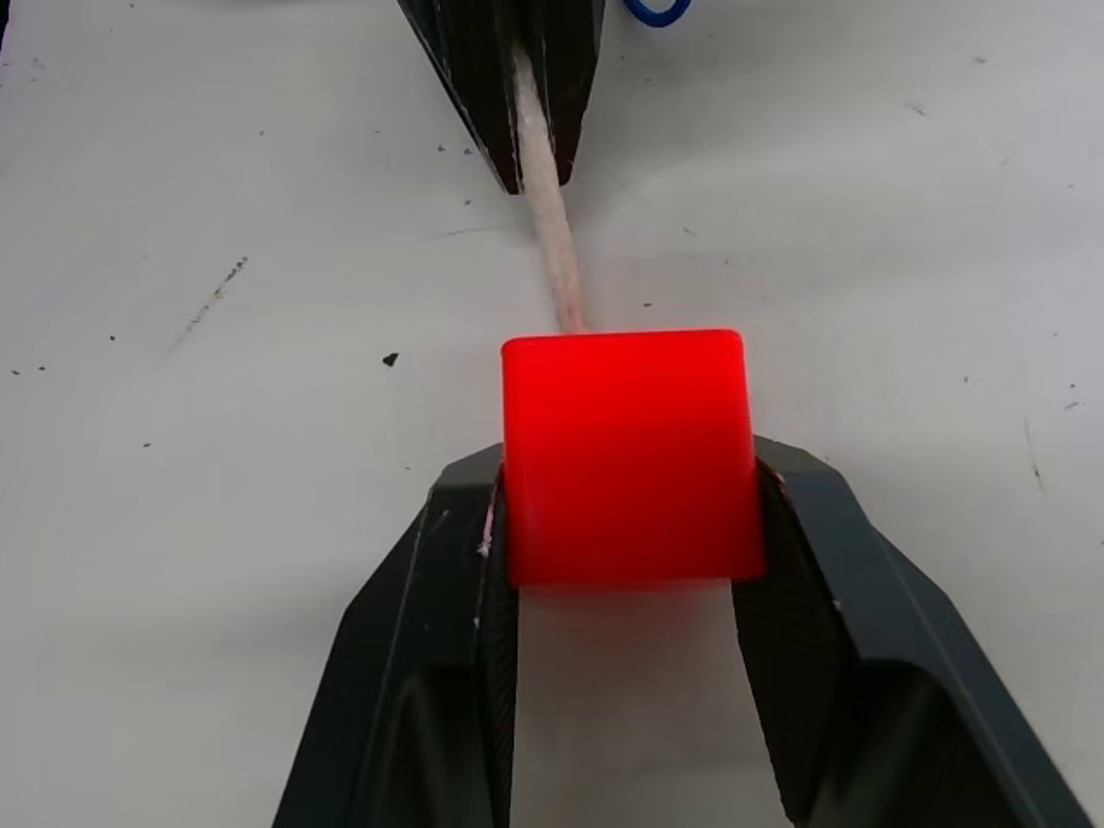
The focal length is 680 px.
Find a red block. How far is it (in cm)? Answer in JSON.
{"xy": [630, 452], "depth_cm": 7.7}
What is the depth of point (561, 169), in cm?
10.1
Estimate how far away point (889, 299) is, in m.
0.11
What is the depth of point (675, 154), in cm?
12.0
